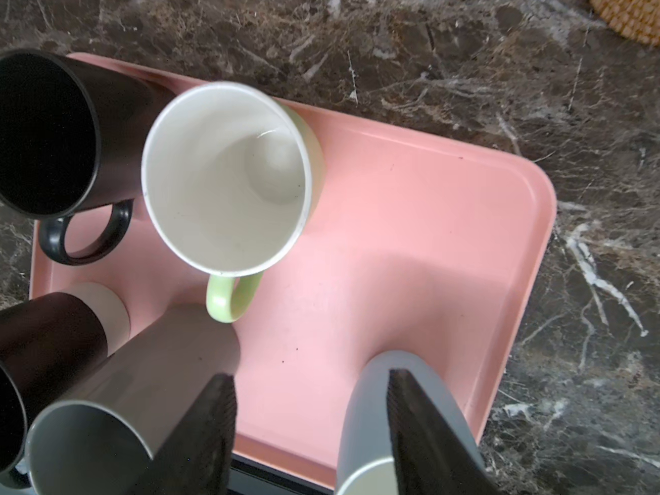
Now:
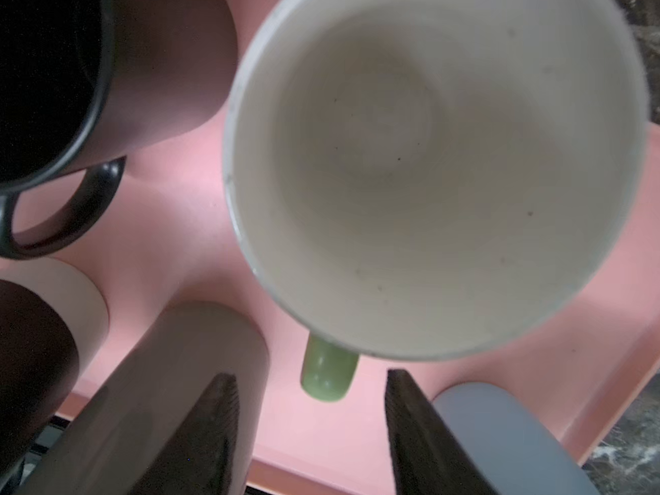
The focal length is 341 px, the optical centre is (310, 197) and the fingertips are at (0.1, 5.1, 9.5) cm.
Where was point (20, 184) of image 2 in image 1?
[64, 212]
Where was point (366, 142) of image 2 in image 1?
[271, 179]
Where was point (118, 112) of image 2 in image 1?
[114, 174]
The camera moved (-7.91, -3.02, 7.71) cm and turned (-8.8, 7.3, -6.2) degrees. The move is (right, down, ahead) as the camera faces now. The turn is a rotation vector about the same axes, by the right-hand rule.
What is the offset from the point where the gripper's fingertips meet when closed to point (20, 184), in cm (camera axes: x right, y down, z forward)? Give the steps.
Same point in image 1: (64, 212)
Lens distortion: small
With the camera's turn undone = (64, 212) rotated by (8.8, -7.3, 6.2) degrees = (-10, 126)
Disparity in y = 126 - 184 = -58 px
Pixels from centre = 126 - 197 = -71 px
Depth = (focal length · move down - pixels from centre · move ahead) / disparity = (341 · (-3.02) - (-71) · 7.71) / (-58) = (-1029.82 - (-547.41)) / (-58) = -482.41 / (-58) = 8.3 cm
Right of the camera = (x - centre x) · depth / focal length = (20 - 310) · 8.3 / 341 = -7.1 cm
Down from the camera = (y - centre y) · depth / focal length = (184 - 197) · 8.3 / 341 = -0.3 cm
Offset = (right, down, depth) - fingertips = (-7.1, -0.3, 8.3) - (0.1, 5.1, 9.5) = (-7.2, -5.4, -1.2) cm
If I closed now, would that point be between the fingertips? no
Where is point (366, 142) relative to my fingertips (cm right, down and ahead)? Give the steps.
Same point in image 1: (271, 179)
Lens distortion: small
With the camera's turn undone = (271, 179) rotated by (8.8, -7.3, 6.2) degrees = (230, 118)
Disparity in x = 230 - 366 = -136 px
Pixels from centre = 230 - 310 = -80 px
Depth = (focal length · move right - pixels from centre · move ahead) / disparity = (341 · (-7.91) - (-80) · 7.71) / (-136) = (-2697.31 - (-616.8)) / (-136) = -2080.51 / (-136) = 15.3 cm
Right of the camera ≈ 2.5 cm
Down from the camera ≈ -2.3 cm
Offset = (right, down, depth) - fingertips = (2.5, -2.3, 15.3) - (0.1, 5.1, 9.5) = (2.4, -7.4, 5.8) cm
If I closed now, would that point be between the fingertips? no
